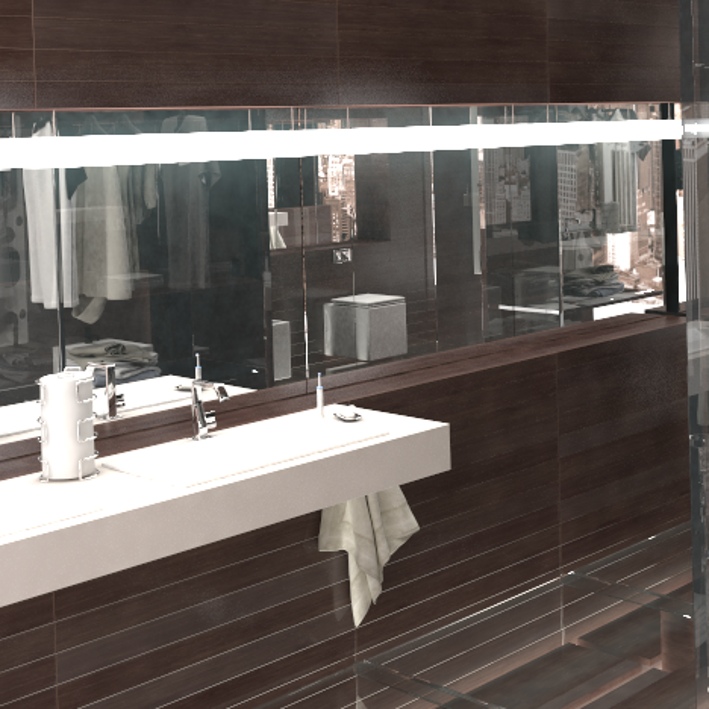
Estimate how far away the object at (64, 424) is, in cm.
335.9
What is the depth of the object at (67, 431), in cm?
335.1
